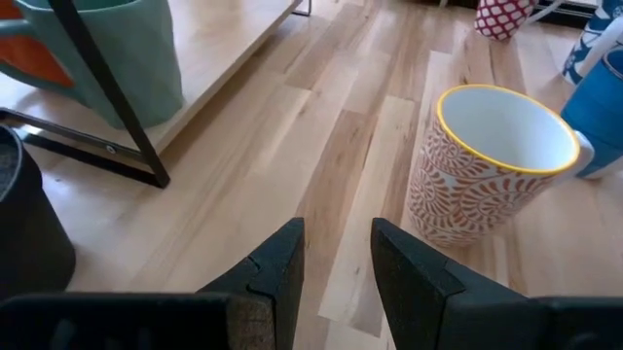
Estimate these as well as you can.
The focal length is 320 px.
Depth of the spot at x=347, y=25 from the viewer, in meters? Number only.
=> 0.514
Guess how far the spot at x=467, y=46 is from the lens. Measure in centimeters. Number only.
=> 49.5
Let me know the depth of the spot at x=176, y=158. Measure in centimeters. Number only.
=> 30.0
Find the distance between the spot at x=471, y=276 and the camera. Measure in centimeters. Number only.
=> 6.6
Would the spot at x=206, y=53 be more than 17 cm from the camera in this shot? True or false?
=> True.
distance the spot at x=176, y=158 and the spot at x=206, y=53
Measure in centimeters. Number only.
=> 12.6
